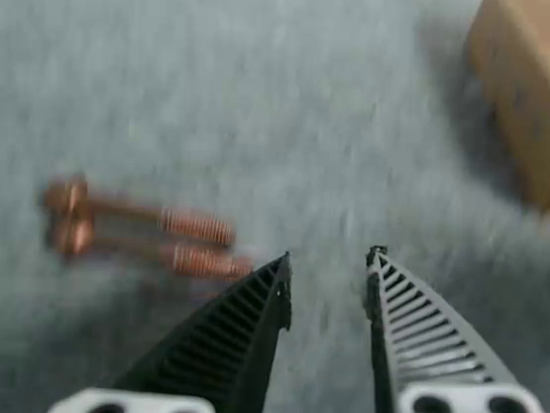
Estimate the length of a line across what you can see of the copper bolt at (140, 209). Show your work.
Physical span ≈ 7.7 cm
Endpoints: (46, 191), (232, 227)
Span in the image = √((232 − 46)² + (227 − 191)²) = 189 px
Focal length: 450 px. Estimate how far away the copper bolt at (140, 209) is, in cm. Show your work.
Depth = focal length × physical span / span in the image = 450 × 7.7 / 189 = 18.3 cm
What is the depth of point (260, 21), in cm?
31.3
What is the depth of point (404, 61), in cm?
30.6
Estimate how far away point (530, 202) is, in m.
0.228
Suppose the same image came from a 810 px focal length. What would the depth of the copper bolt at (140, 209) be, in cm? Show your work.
Depth = focal length × physical span / span in the image = 810 × 7.7 / 189 = 33.0 cm
